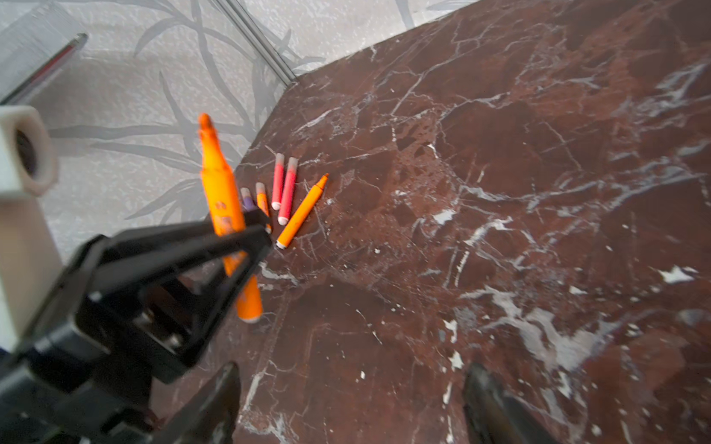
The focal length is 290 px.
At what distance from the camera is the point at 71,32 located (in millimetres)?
422

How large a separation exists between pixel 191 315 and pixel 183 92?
64.6cm

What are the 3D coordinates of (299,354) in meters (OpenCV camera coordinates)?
(-0.060, 0.131, 0.308)

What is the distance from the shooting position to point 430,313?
0.829 feet

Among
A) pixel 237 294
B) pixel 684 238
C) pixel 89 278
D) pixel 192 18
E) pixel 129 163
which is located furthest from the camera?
pixel 192 18

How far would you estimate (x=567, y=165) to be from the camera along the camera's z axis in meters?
0.25

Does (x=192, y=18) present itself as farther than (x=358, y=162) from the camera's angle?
Yes

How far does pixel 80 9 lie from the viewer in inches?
19.64

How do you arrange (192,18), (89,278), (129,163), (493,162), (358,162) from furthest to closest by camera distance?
(192,18) → (129,163) → (358,162) → (493,162) → (89,278)

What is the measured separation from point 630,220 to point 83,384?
12.53 inches

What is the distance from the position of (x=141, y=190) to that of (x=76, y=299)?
58.9 centimetres

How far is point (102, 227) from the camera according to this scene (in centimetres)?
55.4

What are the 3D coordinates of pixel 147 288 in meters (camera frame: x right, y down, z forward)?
(-0.098, 0.029, 0.134)

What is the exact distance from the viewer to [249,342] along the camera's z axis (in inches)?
14.14

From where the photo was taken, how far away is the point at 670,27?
0.26 metres

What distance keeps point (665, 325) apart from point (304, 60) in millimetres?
798

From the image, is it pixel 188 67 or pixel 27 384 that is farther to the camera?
pixel 188 67

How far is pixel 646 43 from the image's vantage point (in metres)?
0.26

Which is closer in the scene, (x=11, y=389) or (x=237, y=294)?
(x=11, y=389)

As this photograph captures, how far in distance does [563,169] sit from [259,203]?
0.42m

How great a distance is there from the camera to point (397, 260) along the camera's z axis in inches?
11.68

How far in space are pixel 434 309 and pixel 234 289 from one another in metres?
0.17

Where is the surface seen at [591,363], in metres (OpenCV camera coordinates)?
(0.143, 0.081, 0.183)
